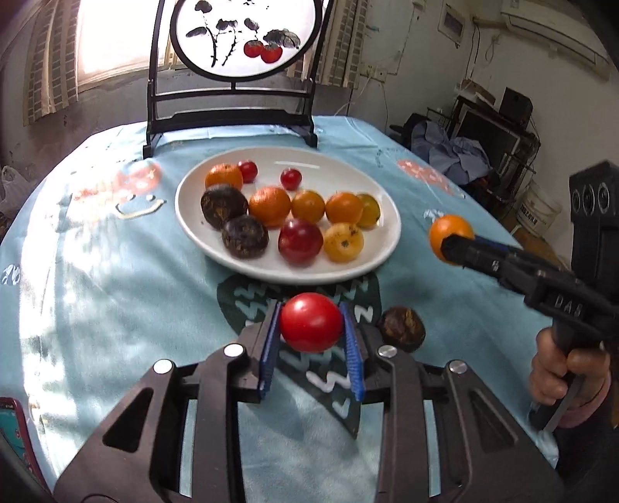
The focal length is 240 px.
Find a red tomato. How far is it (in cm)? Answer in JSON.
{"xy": [312, 322], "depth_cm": 10.3}
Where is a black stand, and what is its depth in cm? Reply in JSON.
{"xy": [232, 89], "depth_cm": 39.3}
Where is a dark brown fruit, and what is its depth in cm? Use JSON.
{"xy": [401, 329], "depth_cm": 17.0}
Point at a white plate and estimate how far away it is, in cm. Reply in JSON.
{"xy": [391, 240], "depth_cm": 23.2}
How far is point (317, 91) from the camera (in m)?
1.01
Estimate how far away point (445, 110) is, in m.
1.27
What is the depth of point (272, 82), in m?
0.91
